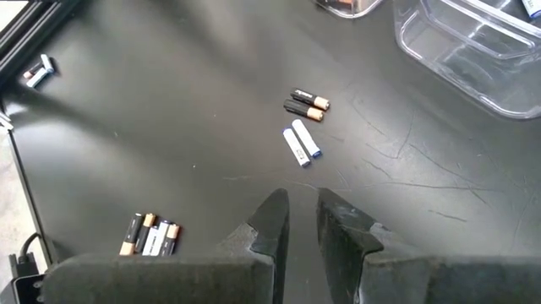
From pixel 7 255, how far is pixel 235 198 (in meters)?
0.357

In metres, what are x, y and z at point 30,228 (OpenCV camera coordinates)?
(-0.347, 0.106, 0.383)

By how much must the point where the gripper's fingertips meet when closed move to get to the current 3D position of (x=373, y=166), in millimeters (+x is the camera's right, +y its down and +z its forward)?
(81, -6, 145)

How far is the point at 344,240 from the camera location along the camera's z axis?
0.230ft

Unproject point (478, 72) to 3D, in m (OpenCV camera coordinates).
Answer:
(0.170, -0.068, 0.226)

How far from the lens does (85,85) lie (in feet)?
1.385

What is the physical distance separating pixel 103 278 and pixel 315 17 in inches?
13.25

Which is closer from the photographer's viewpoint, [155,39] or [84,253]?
[84,253]

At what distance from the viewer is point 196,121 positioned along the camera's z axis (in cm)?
33.4

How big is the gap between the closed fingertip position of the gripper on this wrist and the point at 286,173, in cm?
17.1

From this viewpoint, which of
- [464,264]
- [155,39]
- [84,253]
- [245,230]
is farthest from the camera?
[155,39]

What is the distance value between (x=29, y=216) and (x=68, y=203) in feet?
0.250

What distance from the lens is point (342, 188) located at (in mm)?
258

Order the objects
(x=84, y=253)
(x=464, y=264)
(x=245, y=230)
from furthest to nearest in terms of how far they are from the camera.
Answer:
(x=84, y=253), (x=245, y=230), (x=464, y=264)

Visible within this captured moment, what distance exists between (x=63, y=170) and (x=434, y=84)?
0.484 metres

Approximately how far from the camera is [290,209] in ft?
0.885

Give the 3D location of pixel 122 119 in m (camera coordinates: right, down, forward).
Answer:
(-0.211, -0.048, 0.377)

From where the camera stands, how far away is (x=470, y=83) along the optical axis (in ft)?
0.793

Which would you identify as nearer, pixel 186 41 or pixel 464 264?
pixel 464 264

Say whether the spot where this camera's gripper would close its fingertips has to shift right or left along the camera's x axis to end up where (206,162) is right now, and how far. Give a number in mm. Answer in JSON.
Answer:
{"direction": "left", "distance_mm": 89}

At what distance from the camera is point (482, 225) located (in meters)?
0.216

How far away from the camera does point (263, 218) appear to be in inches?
3.04

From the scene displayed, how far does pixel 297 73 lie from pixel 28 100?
1.565ft

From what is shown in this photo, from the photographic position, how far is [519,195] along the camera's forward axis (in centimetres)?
21.3

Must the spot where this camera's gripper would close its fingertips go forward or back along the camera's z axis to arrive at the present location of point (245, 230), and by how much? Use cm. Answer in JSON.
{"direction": "back", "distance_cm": 3.9}

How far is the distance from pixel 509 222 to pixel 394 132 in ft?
0.367

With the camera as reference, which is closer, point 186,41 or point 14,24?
point 186,41
